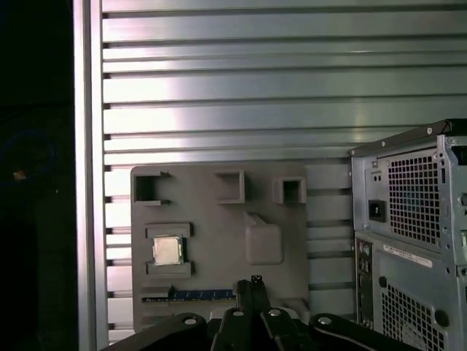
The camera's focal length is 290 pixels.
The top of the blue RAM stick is 30mm above the work surface.
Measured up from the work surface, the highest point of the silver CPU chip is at 21mm.
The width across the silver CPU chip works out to 33mm.
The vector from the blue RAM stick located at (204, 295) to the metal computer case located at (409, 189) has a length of 248mm.
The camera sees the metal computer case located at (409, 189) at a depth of 270mm.
